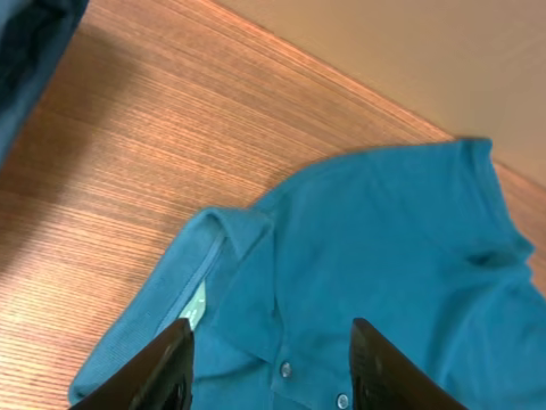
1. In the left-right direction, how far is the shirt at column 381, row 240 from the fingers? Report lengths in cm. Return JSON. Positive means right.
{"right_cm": 10.8}
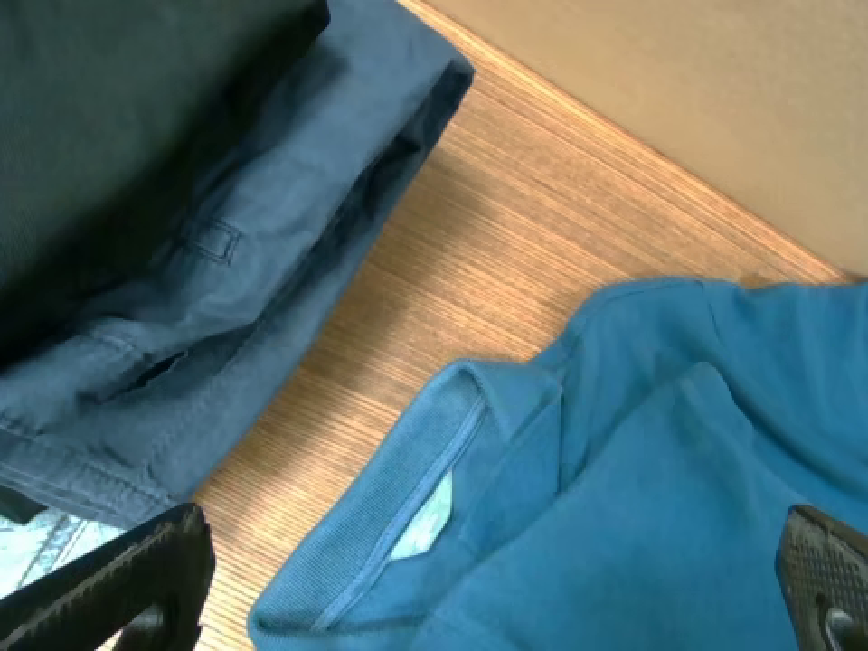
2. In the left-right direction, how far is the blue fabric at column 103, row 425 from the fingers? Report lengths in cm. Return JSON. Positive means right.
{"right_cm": -13.8}
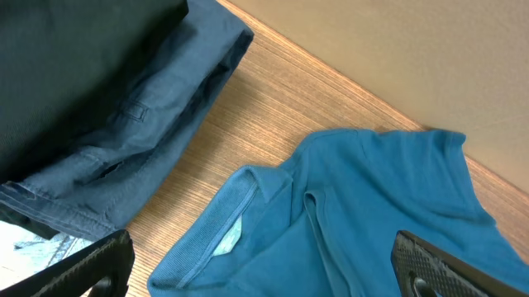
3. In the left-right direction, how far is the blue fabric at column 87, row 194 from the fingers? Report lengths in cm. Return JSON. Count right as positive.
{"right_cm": -13.6}
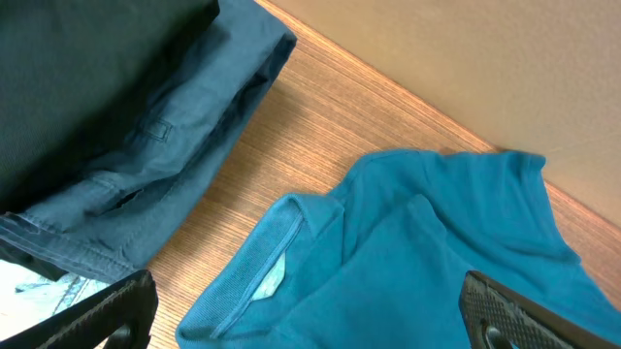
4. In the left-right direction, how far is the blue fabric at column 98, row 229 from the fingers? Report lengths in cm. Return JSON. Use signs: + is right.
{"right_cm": -13.8}
